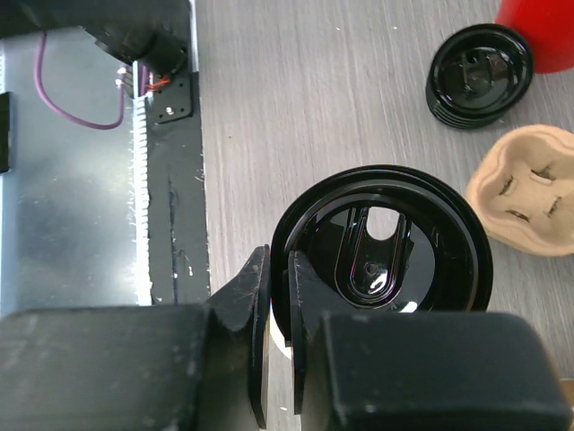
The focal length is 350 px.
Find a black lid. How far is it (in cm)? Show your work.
Location: (481, 72)
Edge pixels: (445, 43), (509, 107)
Span in the image = sqrt((509 - 445)^2 + (107 - 43)^2) = 91 px
True span: about 8.6 cm
Depth = focal length * true span / span in the image = 350 * 8.6 / 91 = 33.1 cm
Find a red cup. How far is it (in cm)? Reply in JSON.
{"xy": [544, 22], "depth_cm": 29.7}
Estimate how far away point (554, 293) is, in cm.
34.5
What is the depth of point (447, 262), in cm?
14.7
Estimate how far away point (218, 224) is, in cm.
49.4
